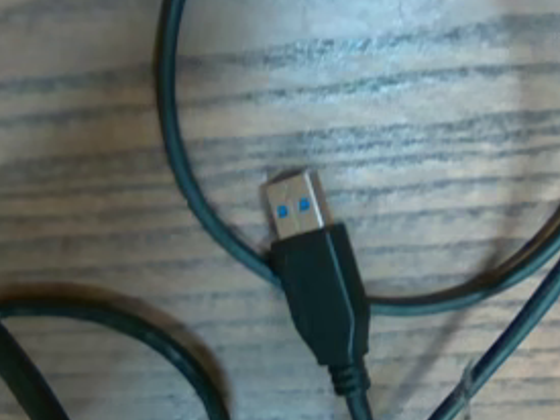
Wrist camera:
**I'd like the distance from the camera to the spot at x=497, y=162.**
15 centimetres

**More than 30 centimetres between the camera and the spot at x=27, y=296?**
no

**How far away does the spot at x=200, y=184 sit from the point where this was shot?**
15 centimetres

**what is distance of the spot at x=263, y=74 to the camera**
14 centimetres

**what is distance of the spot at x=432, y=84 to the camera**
15 centimetres

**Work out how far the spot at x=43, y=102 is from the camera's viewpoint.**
14 centimetres

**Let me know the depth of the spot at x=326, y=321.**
14 centimetres

